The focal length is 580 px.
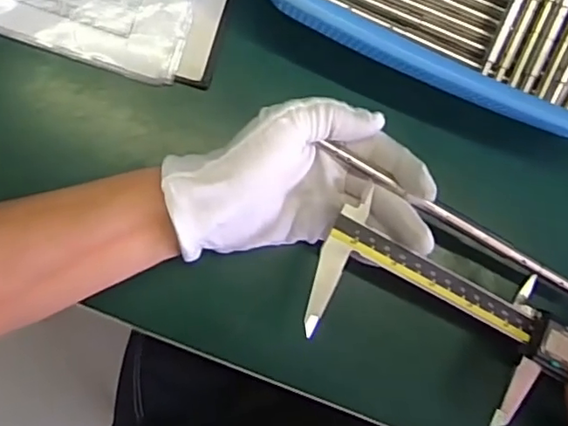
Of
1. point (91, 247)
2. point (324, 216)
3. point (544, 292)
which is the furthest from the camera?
point (544, 292)

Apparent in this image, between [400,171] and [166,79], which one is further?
[166,79]

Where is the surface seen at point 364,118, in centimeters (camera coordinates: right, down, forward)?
(4.2, -5.0, 30.0)

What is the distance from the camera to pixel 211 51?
352mm

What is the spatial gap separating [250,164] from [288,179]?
2.8 centimetres

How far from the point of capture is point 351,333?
362mm

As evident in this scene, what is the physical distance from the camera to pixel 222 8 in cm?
35.2

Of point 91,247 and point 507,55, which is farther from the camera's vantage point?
point 507,55

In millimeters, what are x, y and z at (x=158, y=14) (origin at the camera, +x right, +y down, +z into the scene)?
(-76, -119, 341)

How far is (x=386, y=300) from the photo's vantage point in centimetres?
36.5

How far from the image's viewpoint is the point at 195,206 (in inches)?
11.19

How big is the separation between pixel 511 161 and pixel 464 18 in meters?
0.111

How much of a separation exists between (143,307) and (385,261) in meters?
0.140

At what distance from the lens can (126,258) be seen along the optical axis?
302 mm

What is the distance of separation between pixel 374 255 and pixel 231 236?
7.7 cm

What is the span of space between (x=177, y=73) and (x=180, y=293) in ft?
0.429

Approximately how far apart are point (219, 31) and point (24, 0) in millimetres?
113

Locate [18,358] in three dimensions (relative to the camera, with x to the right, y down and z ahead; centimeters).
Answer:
(-41.4, 22.2, 96.6)

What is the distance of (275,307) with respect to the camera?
1.185 ft

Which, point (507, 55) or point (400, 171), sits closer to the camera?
point (400, 171)

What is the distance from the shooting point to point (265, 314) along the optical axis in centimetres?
36.1

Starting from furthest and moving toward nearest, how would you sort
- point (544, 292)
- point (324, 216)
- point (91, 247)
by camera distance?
1. point (544, 292)
2. point (324, 216)
3. point (91, 247)

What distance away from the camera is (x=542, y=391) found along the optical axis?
375 mm
